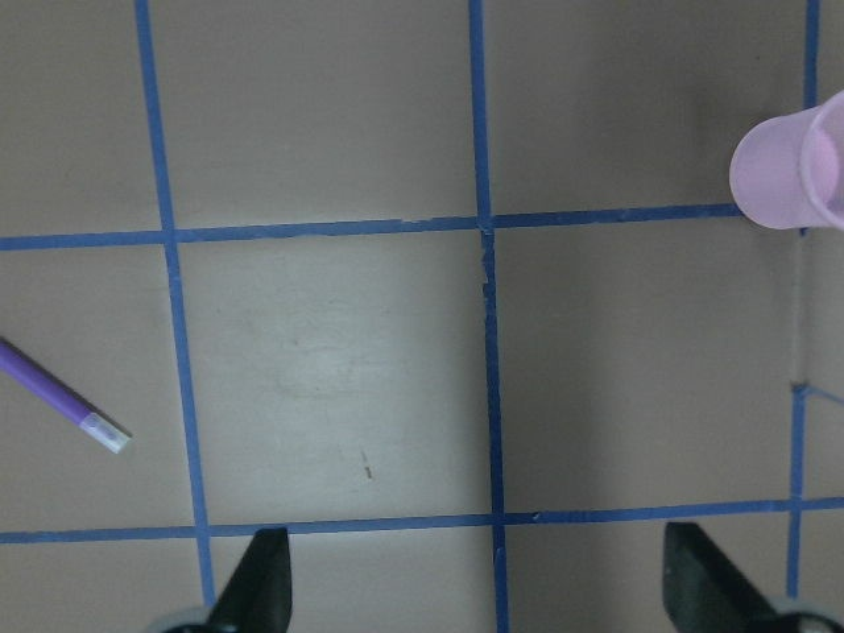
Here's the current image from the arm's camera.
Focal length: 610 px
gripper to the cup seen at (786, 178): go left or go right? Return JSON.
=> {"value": "right"}
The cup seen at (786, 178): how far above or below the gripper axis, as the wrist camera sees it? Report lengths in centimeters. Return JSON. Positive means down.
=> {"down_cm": -11.9}
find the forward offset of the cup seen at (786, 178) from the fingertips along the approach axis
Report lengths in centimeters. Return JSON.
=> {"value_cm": 23.8}
